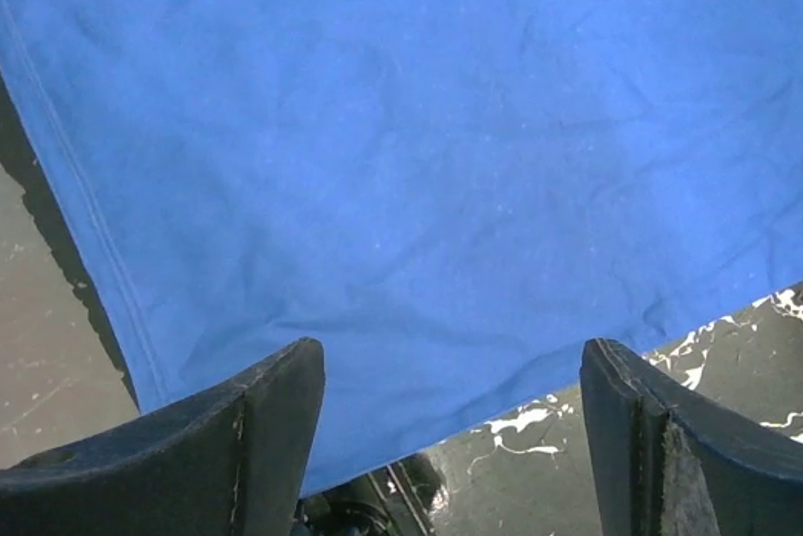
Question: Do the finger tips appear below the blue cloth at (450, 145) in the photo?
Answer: Yes.

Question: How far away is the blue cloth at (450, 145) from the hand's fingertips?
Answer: About 25.6 centimeters.

